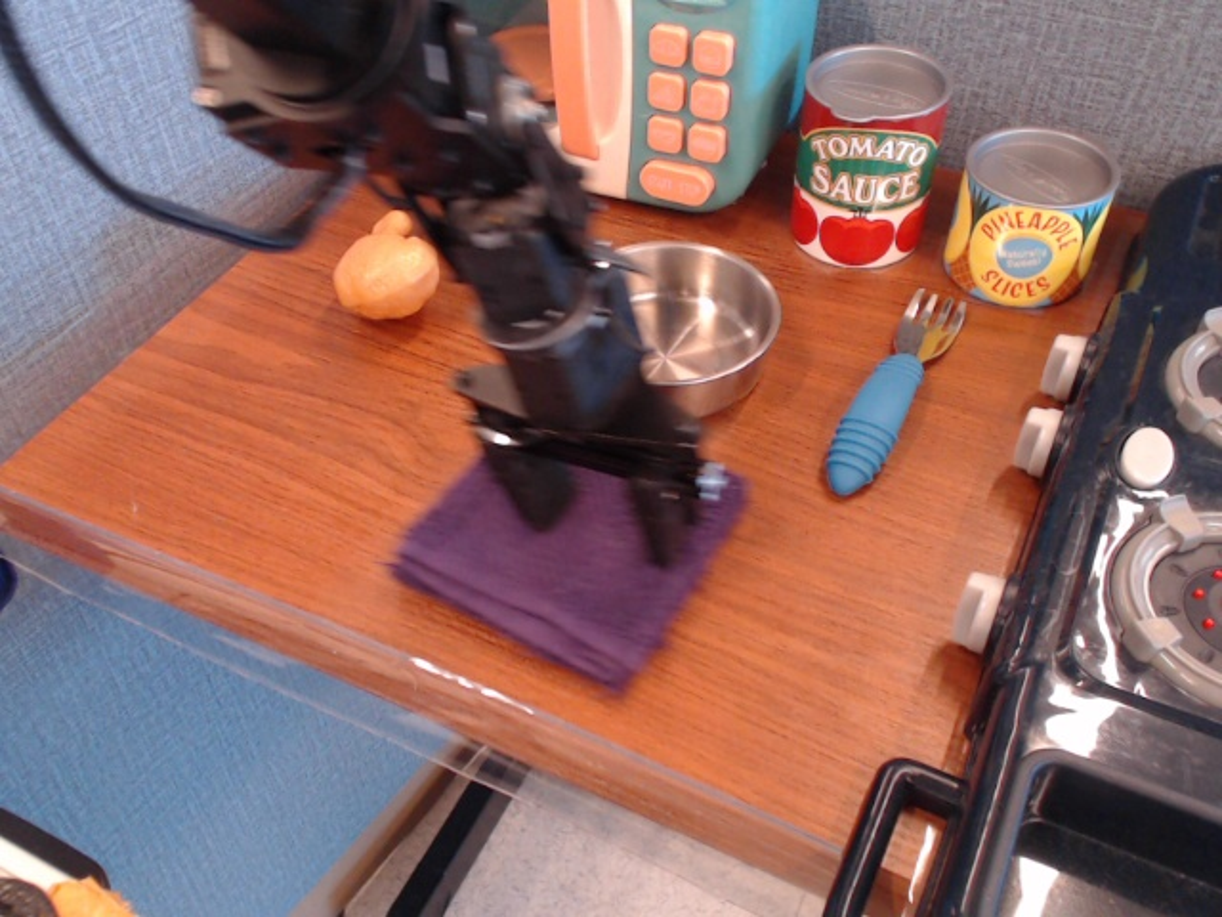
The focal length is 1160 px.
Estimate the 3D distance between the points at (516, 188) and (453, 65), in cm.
3.6
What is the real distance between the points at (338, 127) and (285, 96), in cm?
2.2
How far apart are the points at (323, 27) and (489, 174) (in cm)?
7.7
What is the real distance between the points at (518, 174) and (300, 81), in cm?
8.1
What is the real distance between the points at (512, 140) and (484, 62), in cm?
2.2
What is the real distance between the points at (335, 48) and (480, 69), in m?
0.062
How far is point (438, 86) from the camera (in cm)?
28.0
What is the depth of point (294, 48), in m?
0.240
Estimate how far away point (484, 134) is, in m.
0.290
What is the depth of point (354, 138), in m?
0.277
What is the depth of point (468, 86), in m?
0.288
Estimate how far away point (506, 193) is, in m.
0.316
